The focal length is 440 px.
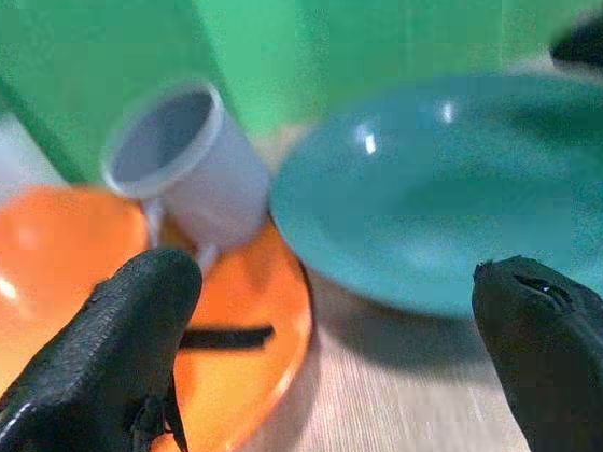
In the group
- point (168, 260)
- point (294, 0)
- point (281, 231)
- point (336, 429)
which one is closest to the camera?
point (168, 260)

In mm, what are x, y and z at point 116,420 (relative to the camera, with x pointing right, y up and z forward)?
(-28, -29, 64)

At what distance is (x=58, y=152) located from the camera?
399 mm

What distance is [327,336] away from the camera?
0.227m

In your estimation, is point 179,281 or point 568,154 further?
point 568,154

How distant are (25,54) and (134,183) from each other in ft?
0.572

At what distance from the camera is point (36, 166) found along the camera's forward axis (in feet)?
1.204

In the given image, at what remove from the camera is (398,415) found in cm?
18.8

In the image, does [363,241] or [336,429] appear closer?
[336,429]

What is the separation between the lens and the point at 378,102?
325 mm

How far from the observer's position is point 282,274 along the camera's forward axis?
0.245 m

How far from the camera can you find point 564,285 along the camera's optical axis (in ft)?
0.251

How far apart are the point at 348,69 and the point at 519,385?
33.3 centimetres

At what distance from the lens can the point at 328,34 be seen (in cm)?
35.4

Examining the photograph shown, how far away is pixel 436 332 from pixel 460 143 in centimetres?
14.8

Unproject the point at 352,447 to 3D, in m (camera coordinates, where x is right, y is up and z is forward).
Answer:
(0.022, -0.095, 0.185)

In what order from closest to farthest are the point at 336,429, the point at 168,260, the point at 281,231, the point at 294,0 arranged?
the point at 168,260 < the point at 336,429 < the point at 281,231 < the point at 294,0

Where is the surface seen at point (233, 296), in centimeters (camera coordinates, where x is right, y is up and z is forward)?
(-4.0, -4.2, 25.8)

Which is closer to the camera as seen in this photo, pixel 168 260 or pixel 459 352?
pixel 168 260

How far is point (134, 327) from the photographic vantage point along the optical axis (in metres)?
0.070

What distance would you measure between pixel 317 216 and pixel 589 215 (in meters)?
0.149

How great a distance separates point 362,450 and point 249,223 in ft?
0.466

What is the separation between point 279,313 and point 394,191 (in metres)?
0.116
